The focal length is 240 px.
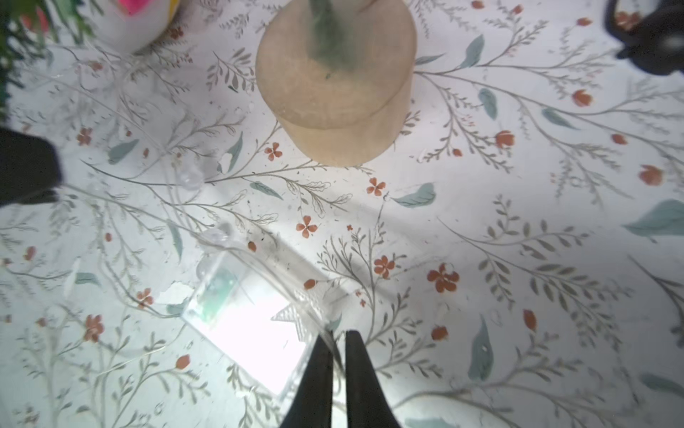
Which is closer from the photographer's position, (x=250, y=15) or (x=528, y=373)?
(x=528, y=373)

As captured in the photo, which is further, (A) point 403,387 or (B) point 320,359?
(A) point 403,387

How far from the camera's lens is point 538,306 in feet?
0.441

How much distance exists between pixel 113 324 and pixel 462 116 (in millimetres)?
291

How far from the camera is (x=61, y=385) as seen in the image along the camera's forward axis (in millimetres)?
175

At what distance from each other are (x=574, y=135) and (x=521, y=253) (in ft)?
0.258

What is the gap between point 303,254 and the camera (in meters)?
0.165

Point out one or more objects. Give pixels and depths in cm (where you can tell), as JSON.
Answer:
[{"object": "clear battery box", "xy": [237, 315]}, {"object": "star bulb", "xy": [302, 312], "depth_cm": 15.6}]

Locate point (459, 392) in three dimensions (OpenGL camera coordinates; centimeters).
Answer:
(6.7, -9.5, -13.2)

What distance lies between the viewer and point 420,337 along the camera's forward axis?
0.141 m

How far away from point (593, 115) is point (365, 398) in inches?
8.04

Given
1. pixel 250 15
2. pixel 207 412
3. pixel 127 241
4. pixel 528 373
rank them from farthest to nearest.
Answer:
pixel 250 15 → pixel 127 241 → pixel 207 412 → pixel 528 373

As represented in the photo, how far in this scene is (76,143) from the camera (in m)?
0.226

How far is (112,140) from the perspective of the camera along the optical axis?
0.717ft

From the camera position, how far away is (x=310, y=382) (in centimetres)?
6.8

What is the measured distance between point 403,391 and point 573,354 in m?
0.092

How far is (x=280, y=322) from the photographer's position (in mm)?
156

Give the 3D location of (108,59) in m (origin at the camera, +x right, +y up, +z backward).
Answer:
(-0.236, 0.143, -0.244)
